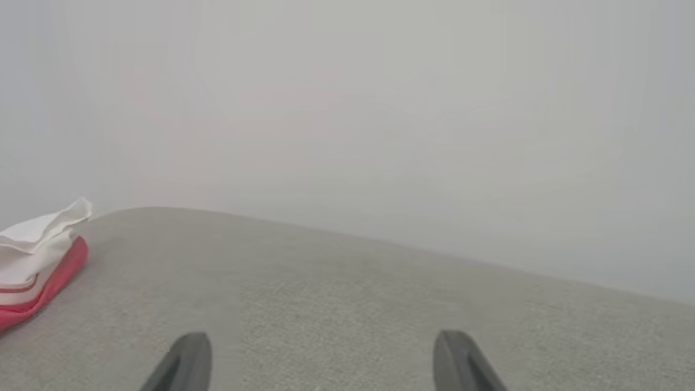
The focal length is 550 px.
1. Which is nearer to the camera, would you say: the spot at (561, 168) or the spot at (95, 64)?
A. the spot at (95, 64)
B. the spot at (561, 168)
B
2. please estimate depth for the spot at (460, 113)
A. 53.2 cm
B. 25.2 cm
A
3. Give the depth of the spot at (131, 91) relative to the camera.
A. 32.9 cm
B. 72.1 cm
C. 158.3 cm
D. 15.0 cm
B
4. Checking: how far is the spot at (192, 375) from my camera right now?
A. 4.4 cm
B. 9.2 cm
B
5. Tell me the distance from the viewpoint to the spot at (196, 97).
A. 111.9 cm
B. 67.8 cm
B
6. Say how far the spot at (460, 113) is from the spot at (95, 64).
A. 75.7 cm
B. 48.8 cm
B
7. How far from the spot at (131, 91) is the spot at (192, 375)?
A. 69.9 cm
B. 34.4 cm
A
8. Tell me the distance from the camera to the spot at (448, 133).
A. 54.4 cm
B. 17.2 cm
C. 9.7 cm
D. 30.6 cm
A
